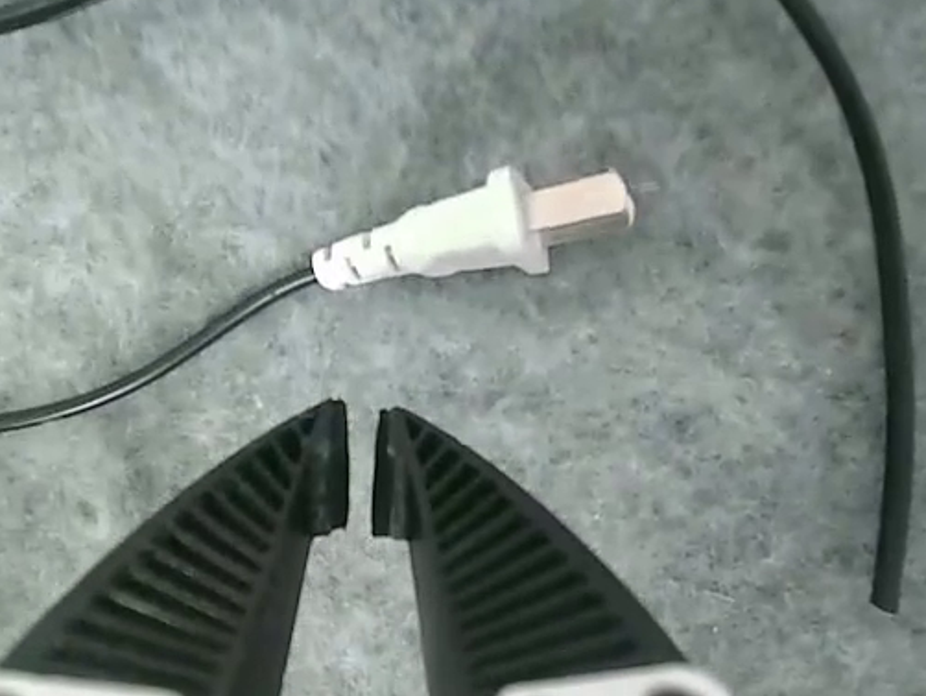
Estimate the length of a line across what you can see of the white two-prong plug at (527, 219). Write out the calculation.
True size ≈ 4.7 cm
Edge pixels: (359, 233), (633, 211)
Apparent size = √((633 - 359)² + (233 - 211)²) = 275 px
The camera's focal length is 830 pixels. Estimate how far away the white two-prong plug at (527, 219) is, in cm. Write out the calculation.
Depth = focal length × true size / apparent size = 830 × 4.7 / 275 = 14.2 cm
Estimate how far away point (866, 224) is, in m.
0.144
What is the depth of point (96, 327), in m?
0.157
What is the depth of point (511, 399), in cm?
15.4
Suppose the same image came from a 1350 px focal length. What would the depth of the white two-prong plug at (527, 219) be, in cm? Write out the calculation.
Depth = focal length × true size / apparent size = 1350 × 4.7 / 275 = 23.1 cm
